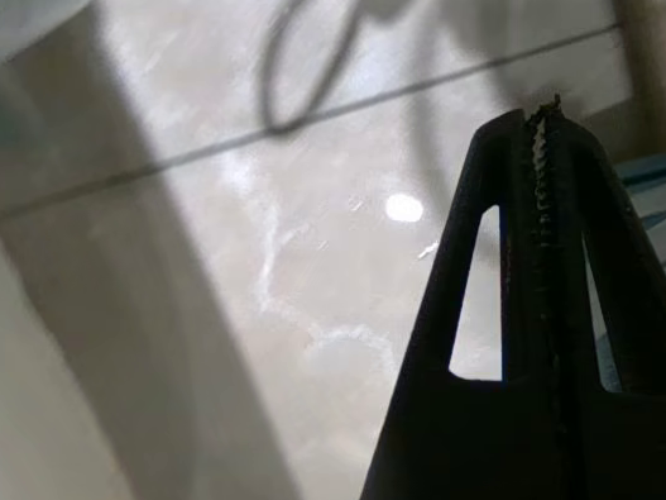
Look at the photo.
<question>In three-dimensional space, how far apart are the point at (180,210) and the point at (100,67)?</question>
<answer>74 millimetres</answer>
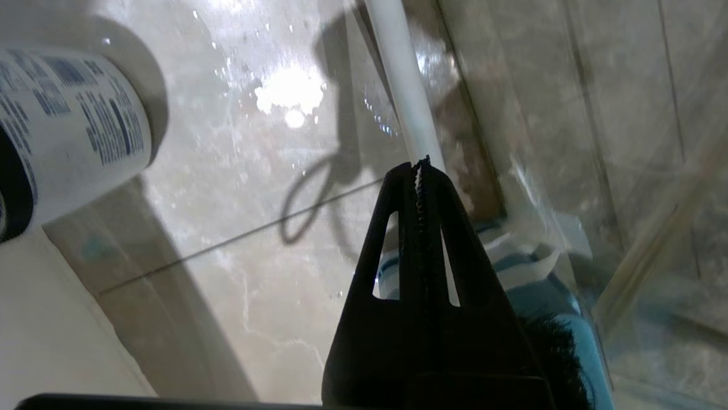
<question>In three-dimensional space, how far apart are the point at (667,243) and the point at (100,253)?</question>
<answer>447 millimetres</answer>
